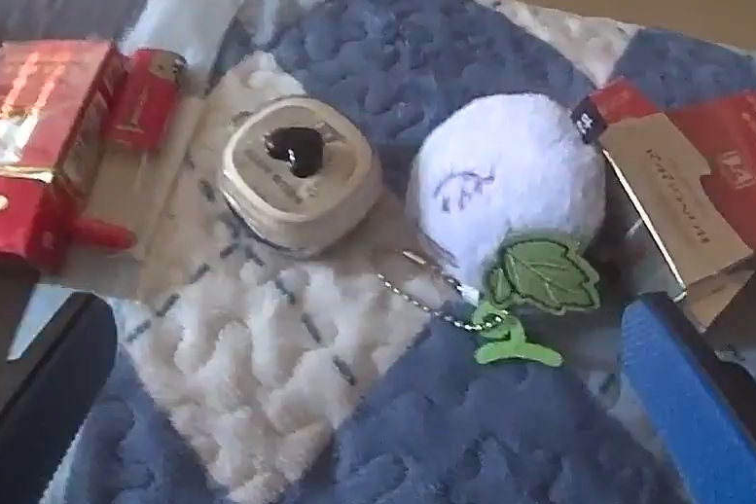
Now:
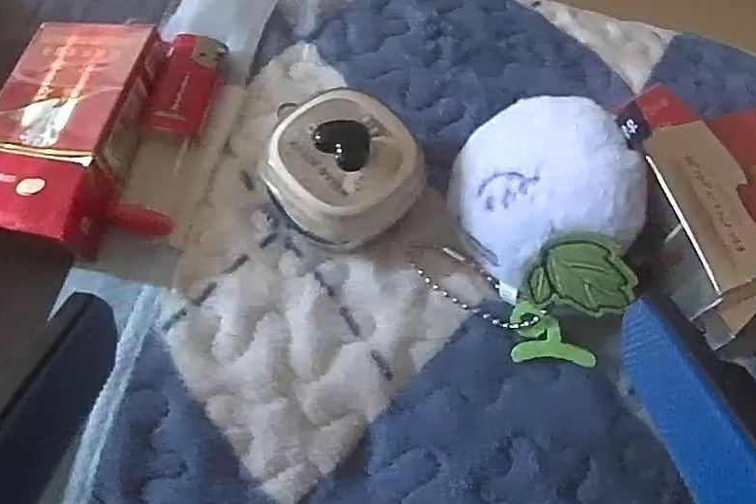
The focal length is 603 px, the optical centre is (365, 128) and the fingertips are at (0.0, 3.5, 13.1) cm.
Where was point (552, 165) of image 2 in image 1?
[507, 163]
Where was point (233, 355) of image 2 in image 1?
[196, 365]
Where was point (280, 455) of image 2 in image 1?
[247, 464]
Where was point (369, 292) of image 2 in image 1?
[330, 298]
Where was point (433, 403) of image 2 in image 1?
[399, 407]
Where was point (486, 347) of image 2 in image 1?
[450, 350]
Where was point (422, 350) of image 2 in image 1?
[385, 355]
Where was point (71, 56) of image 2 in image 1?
[33, 74]
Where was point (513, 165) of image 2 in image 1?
[468, 165]
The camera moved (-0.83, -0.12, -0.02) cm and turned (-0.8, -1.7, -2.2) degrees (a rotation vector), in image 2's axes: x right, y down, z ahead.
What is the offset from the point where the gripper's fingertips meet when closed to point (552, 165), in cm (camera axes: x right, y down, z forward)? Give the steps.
Same point in image 1: (507, 163)
Lens distortion: too large to triangulate
Depth by eye: about 16.0 cm
Right of the camera: about 5.2 cm
Down from the camera: about 1.0 cm
From the fingertips = (right, down, depth) - fingertips = (5.2, 1.0, 16.0) - (0.0, 3.5, 13.1) = (5.2, -2.5, 2.9) cm
Between the fingers? no
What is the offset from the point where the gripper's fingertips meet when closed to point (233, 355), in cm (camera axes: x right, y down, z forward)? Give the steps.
Same point in image 1: (196, 365)
Lens distortion: too large to triangulate
Depth by eye: about 16.1 cm
Right of the camera: about -3.8 cm
Down from the camera: about 6.5 cm
From the fingertips = (right, down, depth) - fingertips = (-3.8, 6.5, 16.1) - (0.0, 3.5, 13.1) = (-3.8, 3.0, 3.0) cm
Between the fingers? no
